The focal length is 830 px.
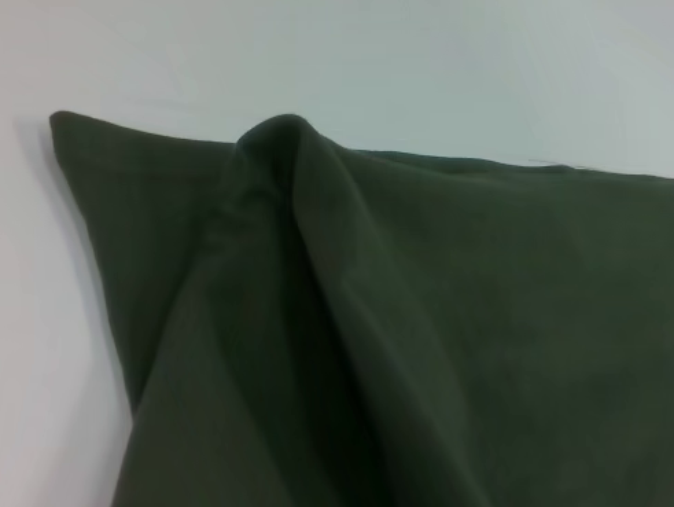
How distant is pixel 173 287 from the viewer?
25.4 centimetres

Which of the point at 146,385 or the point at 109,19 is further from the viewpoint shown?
the point at 109,19

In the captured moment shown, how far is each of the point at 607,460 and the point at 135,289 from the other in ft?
0.540

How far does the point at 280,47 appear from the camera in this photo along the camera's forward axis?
1.229ft

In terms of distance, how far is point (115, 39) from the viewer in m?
0.328

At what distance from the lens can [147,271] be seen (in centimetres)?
25.4

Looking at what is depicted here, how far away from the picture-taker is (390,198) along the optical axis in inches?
12.87

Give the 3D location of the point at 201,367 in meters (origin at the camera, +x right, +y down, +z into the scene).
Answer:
(-0.038, 0.032, 0.236)

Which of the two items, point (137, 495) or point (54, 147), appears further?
point (54, 147)

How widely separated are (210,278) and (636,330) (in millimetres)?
182

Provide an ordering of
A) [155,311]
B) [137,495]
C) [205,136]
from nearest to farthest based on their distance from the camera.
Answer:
[137,495]
[155,311]
[205,136]

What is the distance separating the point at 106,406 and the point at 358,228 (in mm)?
109

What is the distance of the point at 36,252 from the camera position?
0.244m

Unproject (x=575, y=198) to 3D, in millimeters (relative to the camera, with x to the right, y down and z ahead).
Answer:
(112, -26, 394)

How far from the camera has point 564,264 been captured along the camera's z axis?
1.152 feet

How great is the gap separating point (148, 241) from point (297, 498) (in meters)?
0.093

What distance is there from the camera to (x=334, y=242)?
0.926 ft

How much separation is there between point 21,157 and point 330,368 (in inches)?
4.65

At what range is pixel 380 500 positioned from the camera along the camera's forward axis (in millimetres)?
233

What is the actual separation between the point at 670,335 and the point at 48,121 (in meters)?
0.256

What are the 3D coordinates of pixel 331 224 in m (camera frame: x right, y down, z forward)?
(-0.002, -0.010, 0.287)

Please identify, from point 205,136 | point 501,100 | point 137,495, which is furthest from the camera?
point 501,100

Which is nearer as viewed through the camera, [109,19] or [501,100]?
[109,19]
